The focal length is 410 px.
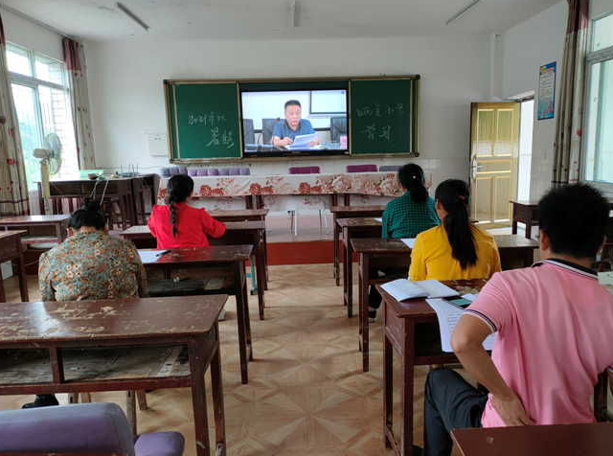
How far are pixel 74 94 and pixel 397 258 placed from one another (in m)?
5.94

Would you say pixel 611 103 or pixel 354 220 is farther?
pixel 611 103

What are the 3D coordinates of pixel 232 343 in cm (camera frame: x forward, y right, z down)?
(276, -49, 76)

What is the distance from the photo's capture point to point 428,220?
265cm

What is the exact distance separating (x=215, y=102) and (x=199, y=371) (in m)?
6.19

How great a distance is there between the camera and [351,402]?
2.03m

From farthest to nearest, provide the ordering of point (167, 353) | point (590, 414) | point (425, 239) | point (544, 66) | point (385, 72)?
point (385, 72) > point (544, 66) > point (425, 239) > point (167, 353) > point (590, 414)

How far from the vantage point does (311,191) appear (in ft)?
17.2

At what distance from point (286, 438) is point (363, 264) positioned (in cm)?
98

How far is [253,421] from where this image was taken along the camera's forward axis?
192 cm

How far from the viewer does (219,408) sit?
160 cm

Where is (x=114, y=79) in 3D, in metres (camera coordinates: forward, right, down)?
(6.87, -3.17, -2.46)

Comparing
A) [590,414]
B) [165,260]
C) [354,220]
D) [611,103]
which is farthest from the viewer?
[611,103]

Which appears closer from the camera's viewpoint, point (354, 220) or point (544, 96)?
point (354, 220)

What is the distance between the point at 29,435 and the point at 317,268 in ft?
12.0

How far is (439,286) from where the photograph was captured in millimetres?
1529

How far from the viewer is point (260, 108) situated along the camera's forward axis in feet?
22.7

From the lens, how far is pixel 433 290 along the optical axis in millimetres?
1488

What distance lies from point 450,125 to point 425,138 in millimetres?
477

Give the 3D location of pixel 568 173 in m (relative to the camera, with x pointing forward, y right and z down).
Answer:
(4.88, 3.13, -0.65)

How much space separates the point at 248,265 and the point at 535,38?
16.4ft

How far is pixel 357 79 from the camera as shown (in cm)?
678

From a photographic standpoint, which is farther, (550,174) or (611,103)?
(550,174)
